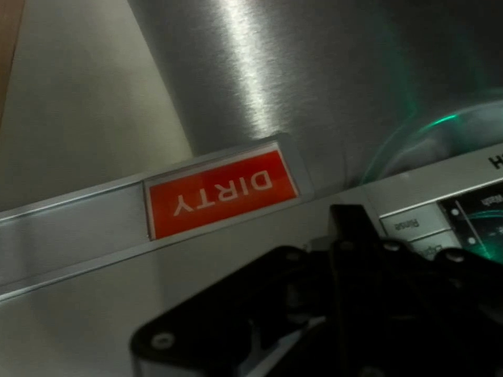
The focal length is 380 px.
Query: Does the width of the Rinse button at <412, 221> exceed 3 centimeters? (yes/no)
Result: No
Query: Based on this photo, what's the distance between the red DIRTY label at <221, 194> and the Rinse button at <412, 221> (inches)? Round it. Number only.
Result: 4
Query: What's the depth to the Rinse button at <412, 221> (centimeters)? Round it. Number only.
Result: 18
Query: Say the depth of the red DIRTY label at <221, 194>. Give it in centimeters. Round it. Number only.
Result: 20
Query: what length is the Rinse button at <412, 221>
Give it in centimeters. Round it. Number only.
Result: 3
